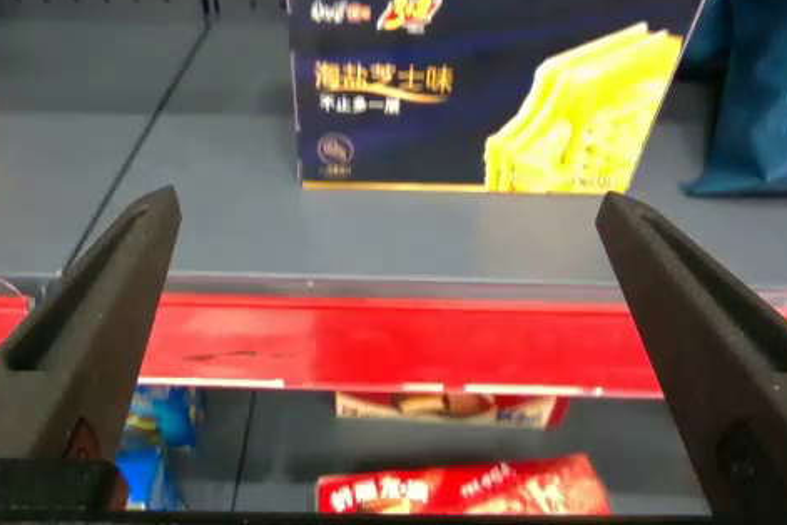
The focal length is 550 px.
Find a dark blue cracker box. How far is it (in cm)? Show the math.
Position in the image: (487, 57)
Edge pixels: (291, 64), (673, 72)
Apparent span = √((673 − 291)² + (72 − 64)²) = 382 px
Physical span ≈ 16.3 cm
Distance = focal length × physical span ÷ apparent span = 550 × 16.3 ÷ 382 = 23.5 cm
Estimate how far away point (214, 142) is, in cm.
31.6
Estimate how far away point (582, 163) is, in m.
0.26
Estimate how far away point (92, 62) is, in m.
0.40
